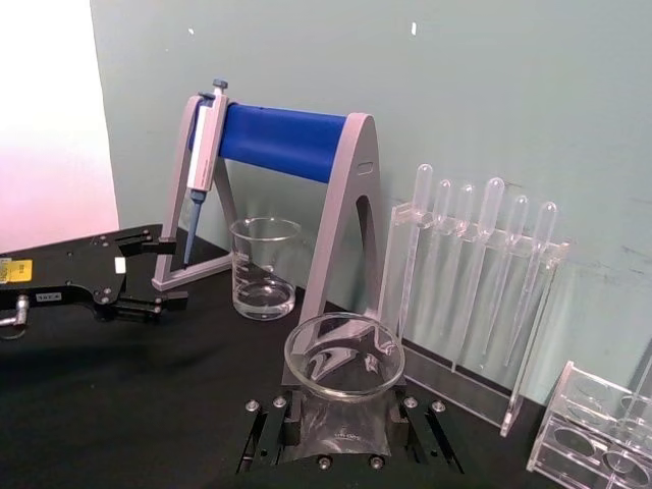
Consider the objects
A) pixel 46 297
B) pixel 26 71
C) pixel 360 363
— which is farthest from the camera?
pixel 26 71

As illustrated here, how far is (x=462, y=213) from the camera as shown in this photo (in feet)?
1.23

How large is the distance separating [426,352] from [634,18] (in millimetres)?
376

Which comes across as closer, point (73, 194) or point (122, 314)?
point (122, 314)

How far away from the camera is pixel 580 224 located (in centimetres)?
35.9

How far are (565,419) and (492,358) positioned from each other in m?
0.09

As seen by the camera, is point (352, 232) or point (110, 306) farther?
point (352, 232)

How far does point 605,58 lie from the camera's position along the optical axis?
1.048 feet

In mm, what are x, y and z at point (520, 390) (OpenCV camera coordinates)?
(207, 154, 419)

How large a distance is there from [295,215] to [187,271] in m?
0.19

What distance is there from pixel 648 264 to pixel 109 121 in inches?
41.59

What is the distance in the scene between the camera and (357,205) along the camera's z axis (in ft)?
1.44

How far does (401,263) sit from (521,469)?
21.3 centimetres

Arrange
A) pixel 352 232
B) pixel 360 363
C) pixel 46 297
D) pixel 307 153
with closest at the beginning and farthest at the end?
pixel 360 363
pixel 46 297
pixel 307 153
pixel 352 232

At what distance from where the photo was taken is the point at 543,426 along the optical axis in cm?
32.5

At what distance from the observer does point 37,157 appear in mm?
898

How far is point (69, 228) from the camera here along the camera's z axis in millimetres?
999

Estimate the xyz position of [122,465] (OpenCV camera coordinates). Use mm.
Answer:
(-160, 176, 317)

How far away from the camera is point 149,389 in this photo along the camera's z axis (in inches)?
15.64

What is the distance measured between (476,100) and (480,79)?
0.02m

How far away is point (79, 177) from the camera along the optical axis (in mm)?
973

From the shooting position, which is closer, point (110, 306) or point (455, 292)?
point (110, 306)

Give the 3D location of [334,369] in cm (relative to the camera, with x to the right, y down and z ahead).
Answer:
(0.5, 5.2, 16.9)
